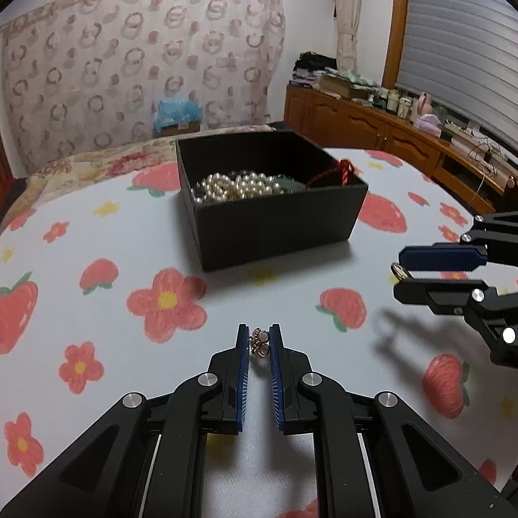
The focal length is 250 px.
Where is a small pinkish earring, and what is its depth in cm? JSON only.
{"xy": [260, 346], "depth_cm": 13.1}
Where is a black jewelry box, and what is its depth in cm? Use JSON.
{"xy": [276, 223], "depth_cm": 15.9}
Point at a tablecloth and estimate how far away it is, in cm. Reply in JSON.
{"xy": [101, 327], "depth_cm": 13.4}
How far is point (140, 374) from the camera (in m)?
0.119
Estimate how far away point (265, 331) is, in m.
0.136
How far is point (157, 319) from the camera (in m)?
0.144
